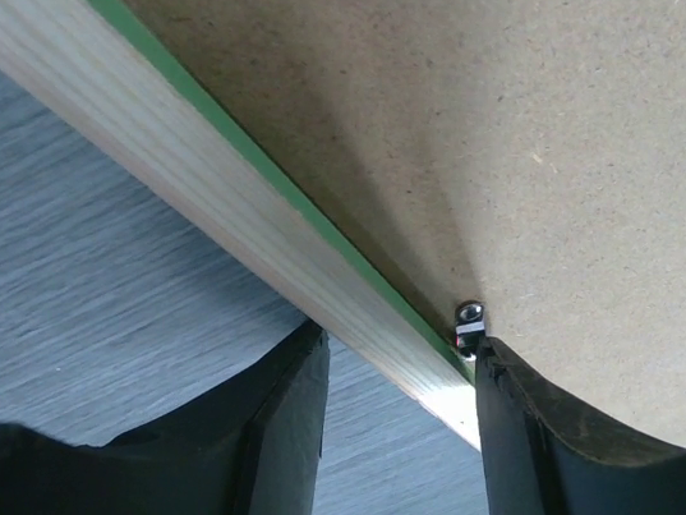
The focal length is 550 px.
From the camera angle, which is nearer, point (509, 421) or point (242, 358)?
point (509, 421)

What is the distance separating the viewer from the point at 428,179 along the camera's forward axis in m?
0.111

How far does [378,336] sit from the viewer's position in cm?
13.6

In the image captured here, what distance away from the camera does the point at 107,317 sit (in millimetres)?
135

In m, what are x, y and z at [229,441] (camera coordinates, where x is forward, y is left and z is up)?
(0.073, 0.015, -0.024)

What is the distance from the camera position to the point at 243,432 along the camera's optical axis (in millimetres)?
80

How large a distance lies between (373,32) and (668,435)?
223 mm

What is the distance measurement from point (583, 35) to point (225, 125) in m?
0.062

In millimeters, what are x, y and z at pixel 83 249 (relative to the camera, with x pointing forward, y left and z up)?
(120, 53, 1)

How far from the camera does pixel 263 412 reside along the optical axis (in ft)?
0.291

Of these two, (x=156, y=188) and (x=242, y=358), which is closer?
(x=156, y=188)

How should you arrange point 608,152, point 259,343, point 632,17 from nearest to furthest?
1. point 632,17
2. point 608,152
3. point 259,343

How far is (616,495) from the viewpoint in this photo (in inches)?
1.81

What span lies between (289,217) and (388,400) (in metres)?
0.102

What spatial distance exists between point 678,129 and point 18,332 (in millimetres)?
152

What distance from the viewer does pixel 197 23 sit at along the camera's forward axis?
0.277 feet

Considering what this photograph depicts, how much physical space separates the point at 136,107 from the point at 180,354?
82 millimetres

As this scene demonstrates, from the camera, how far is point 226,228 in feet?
0.337

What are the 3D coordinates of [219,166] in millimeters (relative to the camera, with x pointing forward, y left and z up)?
(94, 20, 15)

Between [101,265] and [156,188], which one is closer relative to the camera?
[156,188]

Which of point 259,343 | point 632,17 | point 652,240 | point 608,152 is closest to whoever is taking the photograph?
point 632,17

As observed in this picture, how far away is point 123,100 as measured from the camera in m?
0.082

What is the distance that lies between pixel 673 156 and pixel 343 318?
8.2 centimetres
